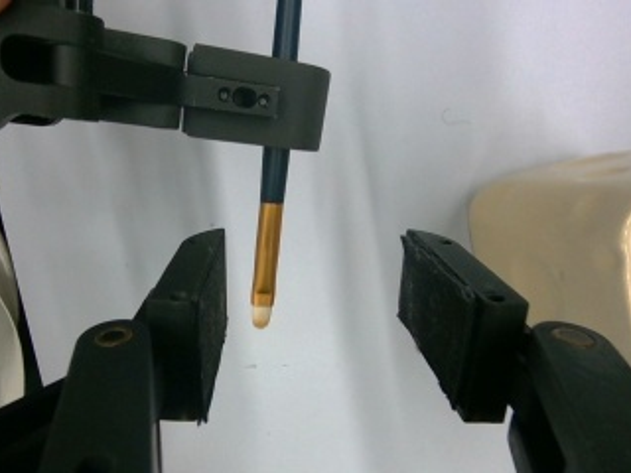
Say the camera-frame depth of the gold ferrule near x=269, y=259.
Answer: 13.3 cm
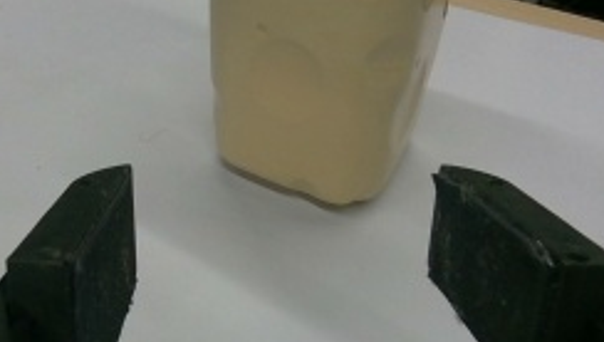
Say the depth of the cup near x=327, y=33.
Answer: 18.4 cm
